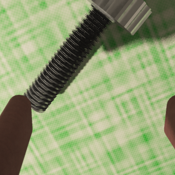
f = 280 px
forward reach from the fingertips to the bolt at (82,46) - 62 millimeters
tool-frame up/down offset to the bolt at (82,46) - 20 millimeters up
